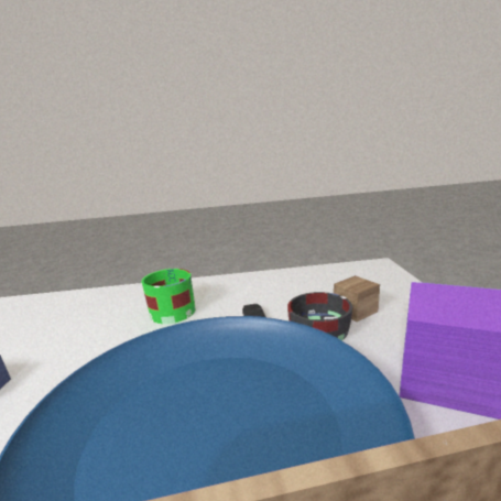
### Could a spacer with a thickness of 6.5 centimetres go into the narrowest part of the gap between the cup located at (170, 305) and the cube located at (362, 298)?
Yep.

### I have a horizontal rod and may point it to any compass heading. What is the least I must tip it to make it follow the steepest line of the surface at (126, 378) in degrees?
23

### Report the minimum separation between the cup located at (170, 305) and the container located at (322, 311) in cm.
9.5

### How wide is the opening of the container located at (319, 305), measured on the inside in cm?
4.7

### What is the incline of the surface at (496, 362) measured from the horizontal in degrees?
90

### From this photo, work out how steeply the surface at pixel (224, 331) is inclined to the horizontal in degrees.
31

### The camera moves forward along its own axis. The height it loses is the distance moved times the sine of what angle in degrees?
18

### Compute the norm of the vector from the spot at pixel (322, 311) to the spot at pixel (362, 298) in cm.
3.7

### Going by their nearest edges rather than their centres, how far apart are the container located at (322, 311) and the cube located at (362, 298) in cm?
0.6

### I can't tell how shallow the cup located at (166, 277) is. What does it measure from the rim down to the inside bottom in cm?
3.2

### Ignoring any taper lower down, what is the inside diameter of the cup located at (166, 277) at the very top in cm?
4.2

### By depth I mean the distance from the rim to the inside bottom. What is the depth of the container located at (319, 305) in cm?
1.9

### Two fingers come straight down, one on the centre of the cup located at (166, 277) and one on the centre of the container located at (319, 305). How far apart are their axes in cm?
14.4

